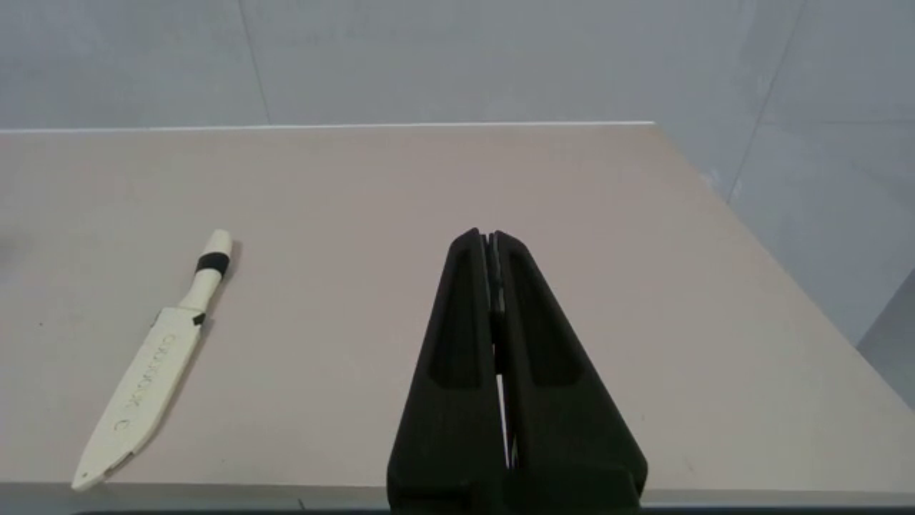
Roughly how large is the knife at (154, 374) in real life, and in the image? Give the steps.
Physical size ≈ 21.4 cm
Opposite edges: (95, 484), (230, 235)
Size in the image = √((230 − 95)² + (484 − 235)²) = 283 px
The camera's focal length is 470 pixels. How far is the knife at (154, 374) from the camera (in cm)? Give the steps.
Distance from the camera = focal length × physical size / size in the image = 470 × 21.4 / 283 = 35.5 cm
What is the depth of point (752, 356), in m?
0.331
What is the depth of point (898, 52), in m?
0.664
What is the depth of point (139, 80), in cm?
72.0
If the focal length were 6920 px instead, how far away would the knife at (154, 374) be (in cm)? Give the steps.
Distance from the camera = focal length × physical size / size in the image = 6920 × 21.4 / 283 = 523.3 cm
